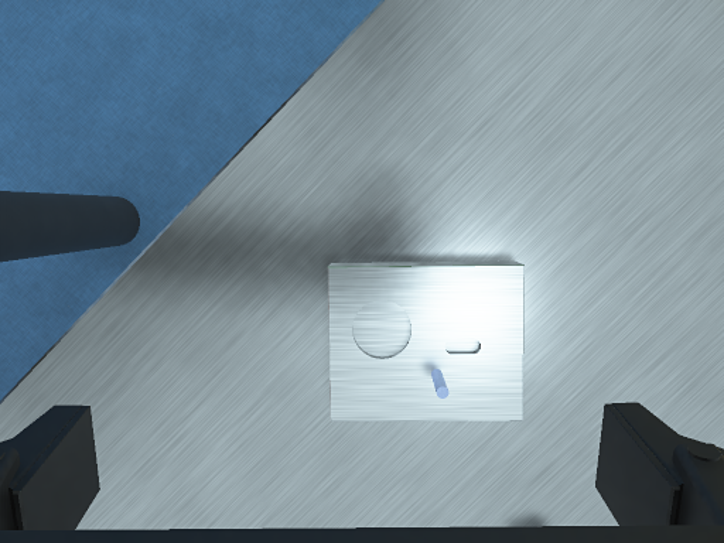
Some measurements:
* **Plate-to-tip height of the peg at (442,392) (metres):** 0.038 metres
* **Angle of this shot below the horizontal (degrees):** 84°
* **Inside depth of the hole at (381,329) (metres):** 0.006 metres
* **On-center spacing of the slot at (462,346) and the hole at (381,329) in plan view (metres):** 0.047 metres
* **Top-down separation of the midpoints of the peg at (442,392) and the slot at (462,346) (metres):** 0.022 metres
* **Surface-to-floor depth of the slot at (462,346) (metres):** 0.007 metres
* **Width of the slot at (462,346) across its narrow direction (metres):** 0.009 metres
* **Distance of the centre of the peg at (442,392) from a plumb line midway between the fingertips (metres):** 0.062 metres
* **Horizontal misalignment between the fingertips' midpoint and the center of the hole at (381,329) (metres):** 0.024 metres
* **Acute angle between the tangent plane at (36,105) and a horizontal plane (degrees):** 0°
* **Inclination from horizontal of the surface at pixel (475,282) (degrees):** 0°
